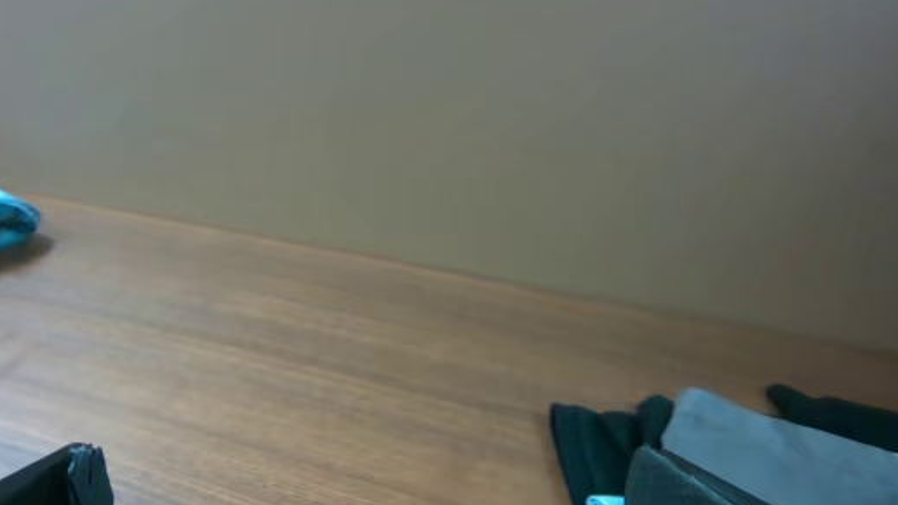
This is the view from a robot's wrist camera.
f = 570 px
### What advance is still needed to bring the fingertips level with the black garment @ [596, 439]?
0.221 metres

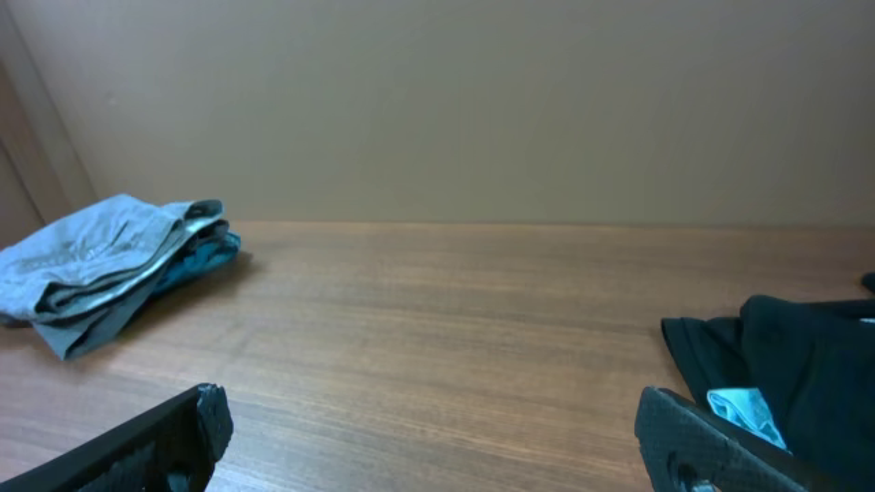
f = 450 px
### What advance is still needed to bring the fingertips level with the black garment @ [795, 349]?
0.186 metres

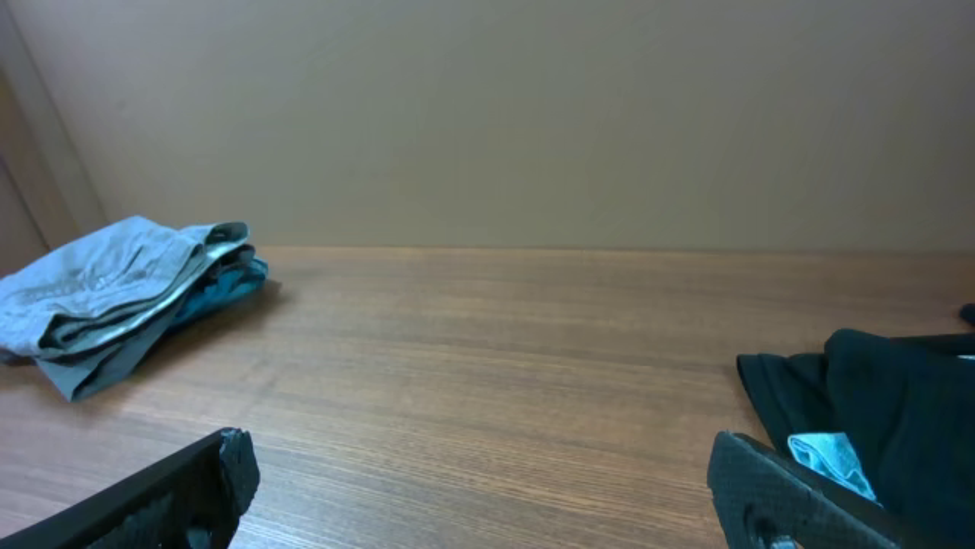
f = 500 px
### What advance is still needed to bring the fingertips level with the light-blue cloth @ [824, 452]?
0.141 metres

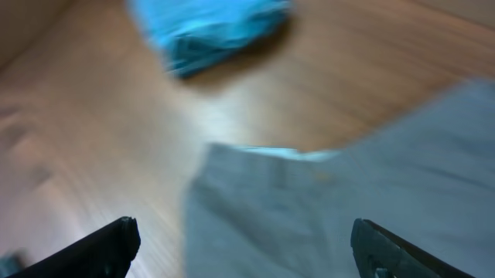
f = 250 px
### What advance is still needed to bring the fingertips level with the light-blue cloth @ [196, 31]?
0.367 metres

